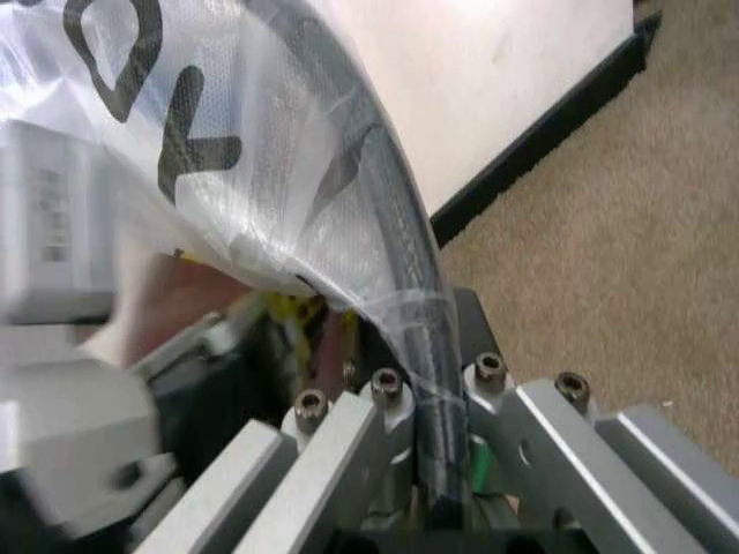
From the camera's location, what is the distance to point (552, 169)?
0.538 meters

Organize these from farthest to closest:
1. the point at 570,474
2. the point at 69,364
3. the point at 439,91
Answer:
the point at 439,91 → the point at 69,364 → the point at 570,474

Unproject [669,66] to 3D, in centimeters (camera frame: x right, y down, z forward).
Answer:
(41.8, -22.2, 51.1)

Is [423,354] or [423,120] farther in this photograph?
[423,120]

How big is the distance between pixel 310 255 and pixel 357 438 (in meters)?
0.034

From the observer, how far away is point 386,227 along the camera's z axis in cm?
8.3

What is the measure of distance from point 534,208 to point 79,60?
536 mm

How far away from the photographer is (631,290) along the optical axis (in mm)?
417

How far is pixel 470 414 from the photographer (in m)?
0.088

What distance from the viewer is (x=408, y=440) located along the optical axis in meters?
0.088

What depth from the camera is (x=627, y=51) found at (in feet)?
1.669

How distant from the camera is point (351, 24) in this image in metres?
0.398

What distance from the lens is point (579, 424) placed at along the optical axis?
70mm

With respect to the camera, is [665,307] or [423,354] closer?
[423,354]

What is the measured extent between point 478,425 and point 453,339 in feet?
0.053

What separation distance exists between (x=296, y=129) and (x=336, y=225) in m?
0.019

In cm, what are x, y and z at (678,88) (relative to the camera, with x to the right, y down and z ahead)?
(41.3, -19.1, 48.9)

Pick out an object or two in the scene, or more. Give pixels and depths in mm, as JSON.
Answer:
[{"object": "garbage bag", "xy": [231, 139], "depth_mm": 88}]
